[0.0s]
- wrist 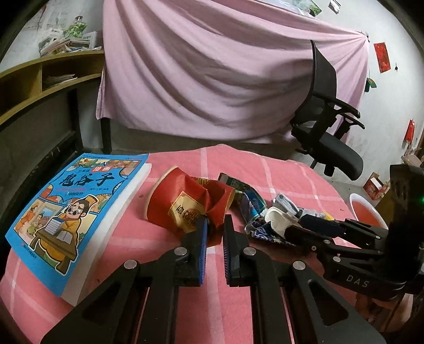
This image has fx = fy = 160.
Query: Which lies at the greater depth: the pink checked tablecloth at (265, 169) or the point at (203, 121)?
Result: point at (203, 121)
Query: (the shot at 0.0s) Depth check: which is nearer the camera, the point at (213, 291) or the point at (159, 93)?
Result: point at (213, 291)
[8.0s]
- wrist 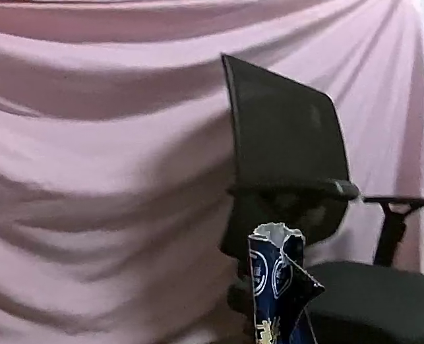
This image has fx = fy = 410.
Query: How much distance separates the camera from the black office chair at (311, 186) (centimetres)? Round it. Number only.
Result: 57
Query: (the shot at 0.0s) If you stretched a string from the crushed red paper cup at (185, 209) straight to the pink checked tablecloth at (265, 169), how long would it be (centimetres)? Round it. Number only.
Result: 18
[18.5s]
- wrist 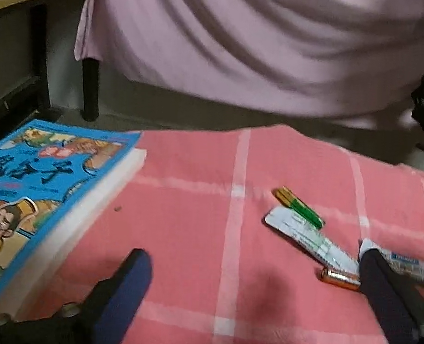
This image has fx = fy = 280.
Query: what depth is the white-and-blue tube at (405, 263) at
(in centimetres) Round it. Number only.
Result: 17
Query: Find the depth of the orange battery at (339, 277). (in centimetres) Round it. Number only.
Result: 15
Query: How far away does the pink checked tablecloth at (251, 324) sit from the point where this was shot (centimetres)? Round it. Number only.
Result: 12
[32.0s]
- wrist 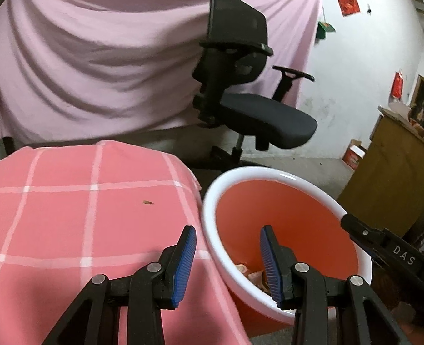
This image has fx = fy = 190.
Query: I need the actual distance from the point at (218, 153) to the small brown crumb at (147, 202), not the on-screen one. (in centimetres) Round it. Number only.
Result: 95
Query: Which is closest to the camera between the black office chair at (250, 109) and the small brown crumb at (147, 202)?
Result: small brown crumb
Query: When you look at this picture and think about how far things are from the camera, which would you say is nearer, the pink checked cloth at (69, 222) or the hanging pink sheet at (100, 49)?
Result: pink checked cloth
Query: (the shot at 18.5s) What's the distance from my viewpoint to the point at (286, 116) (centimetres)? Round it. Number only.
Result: 101
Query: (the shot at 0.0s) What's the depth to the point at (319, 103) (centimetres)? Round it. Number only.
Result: 55
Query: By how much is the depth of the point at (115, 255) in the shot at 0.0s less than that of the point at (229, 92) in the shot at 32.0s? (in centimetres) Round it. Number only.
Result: 85
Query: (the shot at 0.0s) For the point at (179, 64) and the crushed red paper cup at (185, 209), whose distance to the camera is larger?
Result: point at (179, 64)
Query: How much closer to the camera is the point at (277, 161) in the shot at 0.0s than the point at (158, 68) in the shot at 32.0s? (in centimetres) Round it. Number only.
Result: 48
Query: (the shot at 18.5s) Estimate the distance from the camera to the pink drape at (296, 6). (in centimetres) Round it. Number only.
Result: 71
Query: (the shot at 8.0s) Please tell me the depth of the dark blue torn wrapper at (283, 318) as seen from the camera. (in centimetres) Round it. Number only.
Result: 11
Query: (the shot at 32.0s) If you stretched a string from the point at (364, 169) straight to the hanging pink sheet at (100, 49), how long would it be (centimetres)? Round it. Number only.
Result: 127
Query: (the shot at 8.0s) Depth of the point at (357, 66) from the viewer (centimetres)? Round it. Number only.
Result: 119
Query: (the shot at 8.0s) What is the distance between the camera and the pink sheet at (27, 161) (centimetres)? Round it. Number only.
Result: 91
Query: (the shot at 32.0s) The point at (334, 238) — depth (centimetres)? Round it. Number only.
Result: 28
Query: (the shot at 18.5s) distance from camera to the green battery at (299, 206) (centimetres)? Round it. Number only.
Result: 19
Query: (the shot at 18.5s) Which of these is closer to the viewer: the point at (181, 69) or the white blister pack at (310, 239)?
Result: white blister pack at (310, 239)
